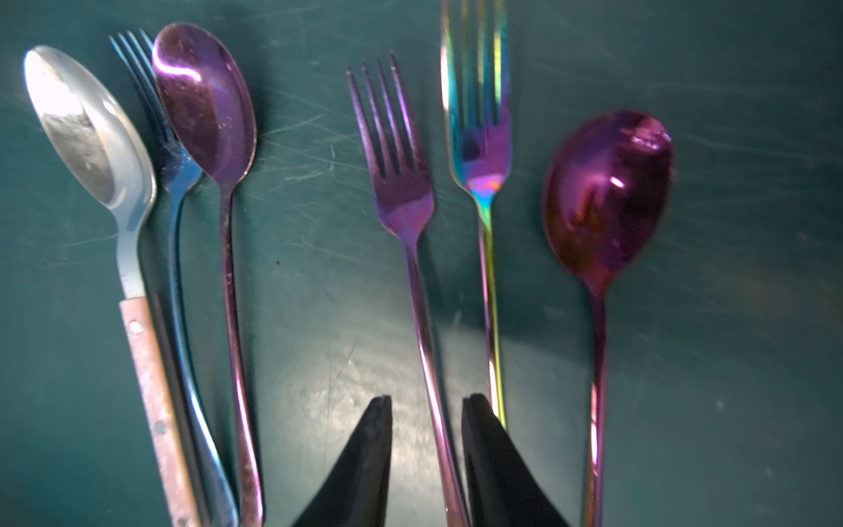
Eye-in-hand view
<question>If you swept your gaze across the photo from one side edge to the other, which edge, right or left, should you start from to reach the silver spoon at (88, 127) as early as possible?</question>
<answer>left</answer>
<question>Sweeping a vertical line from the image's left edge toward its right, would it reach the magenta spoon at (607, 196) before the silver spoon at (88, 127)?</question>
<answer>no</answer>
<question>To find the rainbow fork at (484, 150) in the image after spotting the purple spoon at (206, 105), should I look left or right?</question>
<answer>right</answer>
<question>If the picture were rotated 90 degrees clockwise, would the purple spoon at (206, 105) appear above or below the purple fork at (403, 192)?</question>
<answer>above</answer>
<question>Would telling the robot to swing its gripper leftward in the camera frame send it toward it or away from it, with respect to the blue fork at (176, 168)?</question>
<answer>toward it</answer>
<question>If I stand where the camera is, which way do I move my hand to go from the blue fork at (176, 168) to the purple fork at (403, 192), right or left?</question>
<answer>right</answer>
